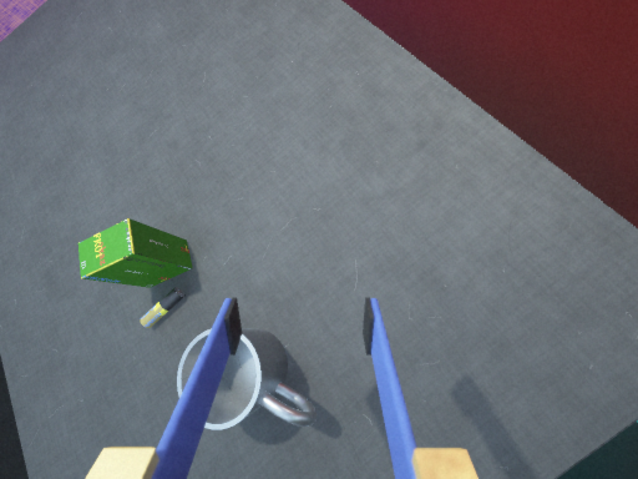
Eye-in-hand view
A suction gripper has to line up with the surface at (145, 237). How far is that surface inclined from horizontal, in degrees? 90 deg
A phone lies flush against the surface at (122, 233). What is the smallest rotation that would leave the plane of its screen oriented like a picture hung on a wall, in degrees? 89 deg
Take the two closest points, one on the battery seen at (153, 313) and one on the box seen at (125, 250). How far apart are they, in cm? 1.5 cm
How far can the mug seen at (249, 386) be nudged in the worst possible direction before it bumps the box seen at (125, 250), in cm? 9.0 cm
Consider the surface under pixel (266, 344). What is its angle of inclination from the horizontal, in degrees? 87 deg
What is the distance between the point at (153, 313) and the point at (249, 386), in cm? 12.9 cm
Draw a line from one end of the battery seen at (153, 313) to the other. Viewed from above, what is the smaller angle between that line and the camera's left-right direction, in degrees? 40 deg
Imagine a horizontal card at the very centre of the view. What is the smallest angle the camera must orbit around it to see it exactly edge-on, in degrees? 69 deg
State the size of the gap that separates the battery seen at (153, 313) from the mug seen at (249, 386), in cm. 7.3 cm
